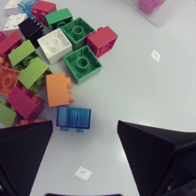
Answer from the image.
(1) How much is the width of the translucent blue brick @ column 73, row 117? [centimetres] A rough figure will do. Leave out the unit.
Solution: 2
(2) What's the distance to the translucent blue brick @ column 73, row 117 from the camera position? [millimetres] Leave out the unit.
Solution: 113
